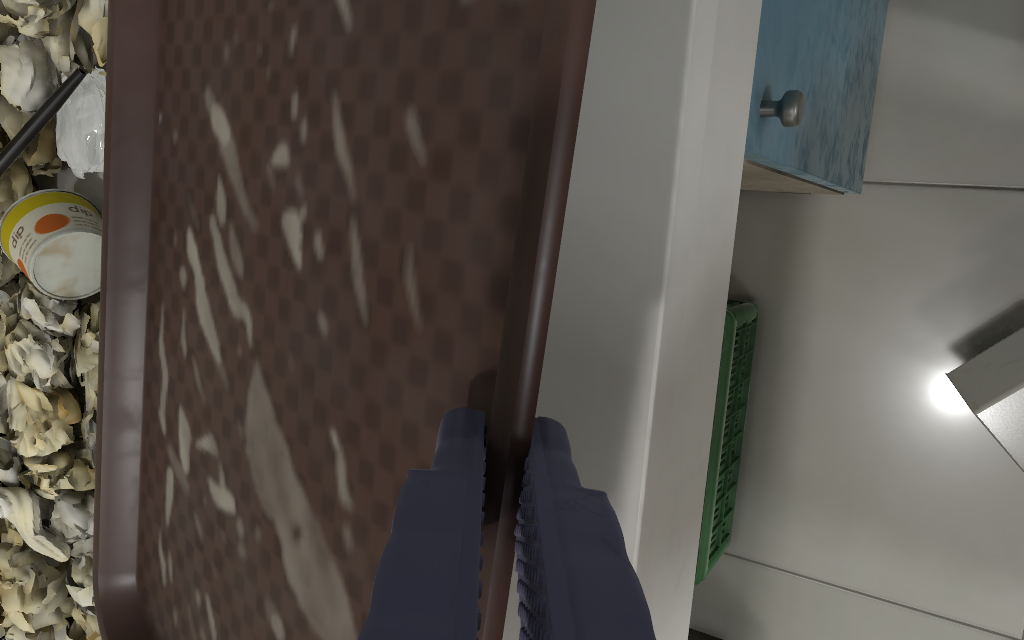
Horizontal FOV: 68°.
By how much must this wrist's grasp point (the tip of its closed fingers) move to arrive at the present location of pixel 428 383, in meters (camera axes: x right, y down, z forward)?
(-0.022, -0.017, 0.022)

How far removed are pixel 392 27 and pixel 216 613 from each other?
27.0cm

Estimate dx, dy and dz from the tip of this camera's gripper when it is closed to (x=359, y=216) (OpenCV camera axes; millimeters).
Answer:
(-47, -71, 44)

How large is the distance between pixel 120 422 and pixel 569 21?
0.343 meters

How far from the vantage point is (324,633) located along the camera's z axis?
27.7 cm

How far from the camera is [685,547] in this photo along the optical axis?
0.382 metres

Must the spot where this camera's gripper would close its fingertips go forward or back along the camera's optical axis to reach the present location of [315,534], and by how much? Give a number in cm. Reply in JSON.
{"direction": "forward", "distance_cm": 7.3}

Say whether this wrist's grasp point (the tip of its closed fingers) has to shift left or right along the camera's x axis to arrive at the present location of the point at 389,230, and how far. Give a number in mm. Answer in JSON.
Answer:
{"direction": "left", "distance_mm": 35}

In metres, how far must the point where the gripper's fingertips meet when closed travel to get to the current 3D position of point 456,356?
0.031

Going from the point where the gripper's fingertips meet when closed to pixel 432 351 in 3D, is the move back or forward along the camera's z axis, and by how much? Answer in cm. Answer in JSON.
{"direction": "forward", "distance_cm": 2.0}

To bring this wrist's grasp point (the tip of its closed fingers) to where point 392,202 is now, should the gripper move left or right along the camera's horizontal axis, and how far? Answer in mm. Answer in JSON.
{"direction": "left", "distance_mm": 34}

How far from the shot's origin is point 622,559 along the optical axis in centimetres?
13.1

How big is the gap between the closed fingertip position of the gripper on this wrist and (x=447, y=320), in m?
0.042

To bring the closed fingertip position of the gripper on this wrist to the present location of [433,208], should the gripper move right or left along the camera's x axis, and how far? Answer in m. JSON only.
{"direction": "left", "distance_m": 0.020}

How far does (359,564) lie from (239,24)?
0.216 m

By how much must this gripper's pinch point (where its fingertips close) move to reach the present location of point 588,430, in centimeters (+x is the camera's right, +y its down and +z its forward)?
(3.6, 1.1, 11.7)

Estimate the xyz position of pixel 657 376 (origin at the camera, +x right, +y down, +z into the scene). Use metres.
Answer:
(0.059, 0.023, 0.305)

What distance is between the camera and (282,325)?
0.289 metres

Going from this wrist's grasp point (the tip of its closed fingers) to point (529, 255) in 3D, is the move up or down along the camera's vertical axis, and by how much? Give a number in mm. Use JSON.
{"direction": "up", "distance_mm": 51}

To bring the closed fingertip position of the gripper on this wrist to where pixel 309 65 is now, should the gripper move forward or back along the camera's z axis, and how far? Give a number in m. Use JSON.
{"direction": "forward", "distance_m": 0.062}
